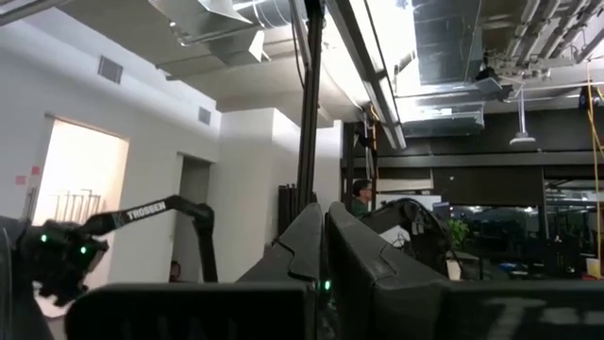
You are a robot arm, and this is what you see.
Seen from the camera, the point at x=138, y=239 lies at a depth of 10.5 feet.
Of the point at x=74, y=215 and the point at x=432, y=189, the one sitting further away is the point at x=432, y=189.
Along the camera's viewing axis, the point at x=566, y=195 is 10.3 feet out.
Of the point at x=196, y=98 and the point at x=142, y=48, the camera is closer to the point at x=142, y=48.
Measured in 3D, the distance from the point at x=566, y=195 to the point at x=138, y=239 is 14.8 feet.
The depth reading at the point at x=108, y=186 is 9.8 feet.
